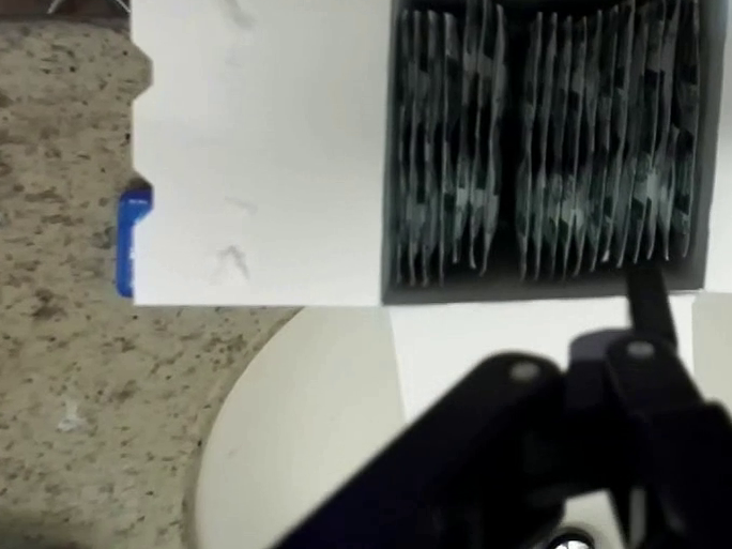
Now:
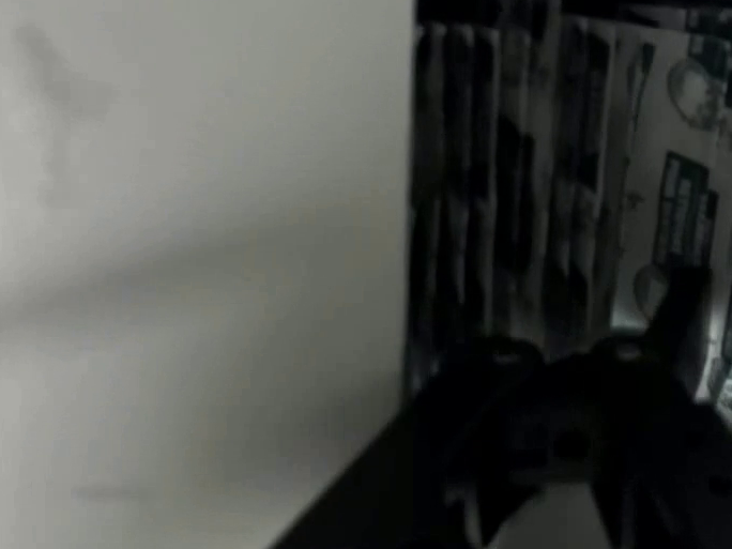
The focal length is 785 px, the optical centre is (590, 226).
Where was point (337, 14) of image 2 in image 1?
[380, 13]
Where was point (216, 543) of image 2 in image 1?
[320, 276]
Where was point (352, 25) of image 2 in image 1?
[387, 18]
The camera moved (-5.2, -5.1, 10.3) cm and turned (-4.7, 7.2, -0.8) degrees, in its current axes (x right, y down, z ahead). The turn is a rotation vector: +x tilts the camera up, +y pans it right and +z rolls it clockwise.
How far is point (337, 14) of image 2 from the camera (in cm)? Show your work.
Same point in image 1: (380, 13)
Lens distortion: small
With the camera's turn undone = (380, 13) rotated by (4.7, -7.2, 0.8) degrees = (266, -73)
Parallax in y = -73 - 14 = -87 px
Pixels from centre = -73 - 226 = -299 px
Depth = (focal length * move down - pixels from centre * move ahead) / parallax = (785 * (-5.1) - (-299) * 10.3) / (-87) = (-4003.5 - (-3079.7)) / (-87) = -923.8 / (-87) = 10.6 cm
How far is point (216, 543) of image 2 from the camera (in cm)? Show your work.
Same point in image 1: (320, 276)
Lens distortion: small
With the camera's turn undone = (320, 276) rotated by (4.7, -7.2, 0.8) degrees = (204, 208)
Parallax in y = 208 - 543 = -335 px
Pixels from centre = 208 - 226 = -18 px
Depth = (focal length * move down - pixels from centre * move ahead) / parallax = (785 * (-5.1) - (-18) * 10.3) / (-335) = (-4003.5 - (-185.4)) / (-335) = -3818.1 / (-335) = 11.4 cm
